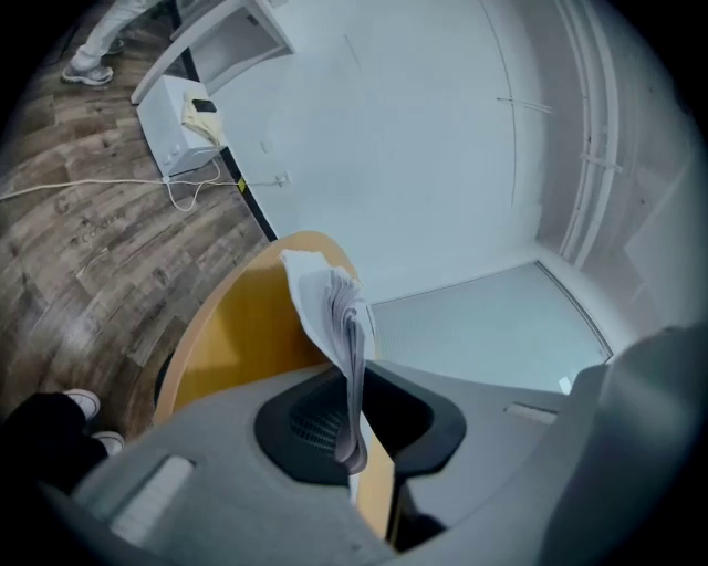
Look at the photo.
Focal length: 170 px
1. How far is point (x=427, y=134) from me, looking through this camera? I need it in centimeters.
about 82.6 cm
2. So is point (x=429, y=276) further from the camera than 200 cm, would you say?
no
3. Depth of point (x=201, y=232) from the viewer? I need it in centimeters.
about 69.5 cm
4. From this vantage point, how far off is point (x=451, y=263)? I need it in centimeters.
about 146.2 cm
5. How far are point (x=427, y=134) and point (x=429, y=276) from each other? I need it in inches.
about 44.0 in
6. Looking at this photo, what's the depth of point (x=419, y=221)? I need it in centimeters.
about 122.1 cm
